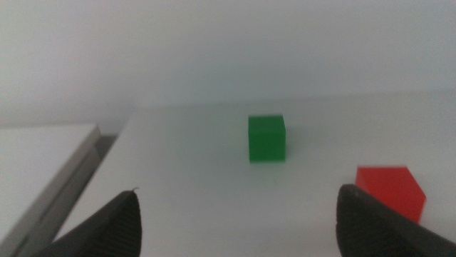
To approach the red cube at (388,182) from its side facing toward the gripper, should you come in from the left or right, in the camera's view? Left
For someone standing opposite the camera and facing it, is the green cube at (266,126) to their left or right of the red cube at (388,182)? Right
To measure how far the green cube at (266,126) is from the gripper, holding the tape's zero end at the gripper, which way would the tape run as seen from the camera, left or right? Right
